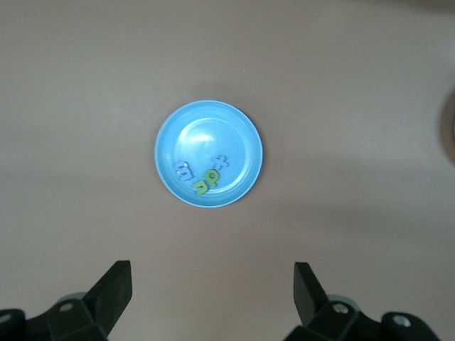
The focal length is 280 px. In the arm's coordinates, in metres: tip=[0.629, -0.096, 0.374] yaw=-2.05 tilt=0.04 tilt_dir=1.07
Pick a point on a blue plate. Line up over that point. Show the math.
Blue plate: at (205, 135)
Spot straight below the gripper: (233, 189)
Error right in the picture ≈ -0.051 m
Error up in the picture ≈ 0.104 m
Picture right, in the arm's axes = (cos(yaw), sin(yaw)) = (cos(-2.05), sin(-2.05)) = (-0.461, -0.887)
Picture up, in the arm's axes = (-sin(yaw), cos(yaw)) = (0.887, -0.461)
Move = error right × picture right + error up × picture up = -0.051 × (-0.461, -0.887) + 0.104 × (0.887, -0.461) = (0.116, -0.003) m
New position = tip + move = (0.629, -0.096) + (0.116, -0.003) = (0.745, -0.099) m
Distance to move = √(0.116² + (-0.003)²) = 0.116 m
Lined up before the move (within 0.02 m)? 0.116 ≥ 0.02, so no
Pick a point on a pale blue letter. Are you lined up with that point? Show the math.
Pale blue letter: at (182, 170)
Spot straight below the gripper: (233, 189)
Error right in the picture ≈ -0.097 m
Error up in the picture ≈ 0.037 m
Picture right, in the arm's axes = (cos(yaw), sin(yaw)) = (cos(-2.05), sin(-2.05)) = (-0.461, -0.887)
Picture up, in the arm's axes = (-sin(yaw), cos(yaw)) = (0.887, -0.461)
Move = error right × picture right + error up × picture up = -0.097 × (-0.461, -0.887) + 0.037 × (0.887, -0.461) = (0.078, 0.069) m
New position = tip + move = (0.629, -0.096) + (0.078, 0.069) = (0.707, -0.027) m
Distance to move = √(0.078² + 0.069²) = 0.104 m
Lined up (within 0.02 m)? 0.104 ≥ 0.02, so no
